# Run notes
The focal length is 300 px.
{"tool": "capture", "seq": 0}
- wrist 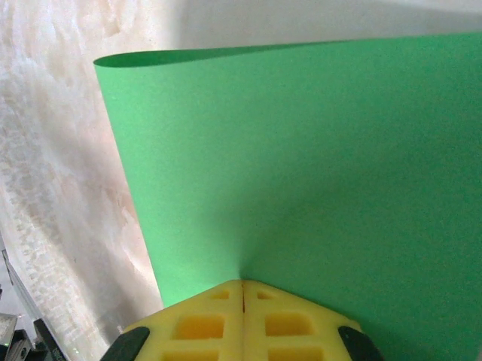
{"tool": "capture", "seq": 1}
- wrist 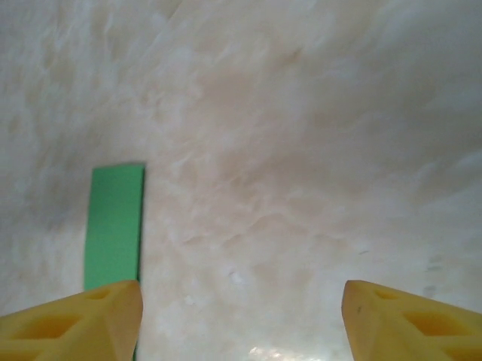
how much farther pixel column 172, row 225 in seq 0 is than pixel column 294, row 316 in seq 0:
36 millimetres
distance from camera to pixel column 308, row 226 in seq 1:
178 millimetres
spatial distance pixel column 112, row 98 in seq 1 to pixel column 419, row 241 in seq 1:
307 millimetres
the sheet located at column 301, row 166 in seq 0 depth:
65 millimetres
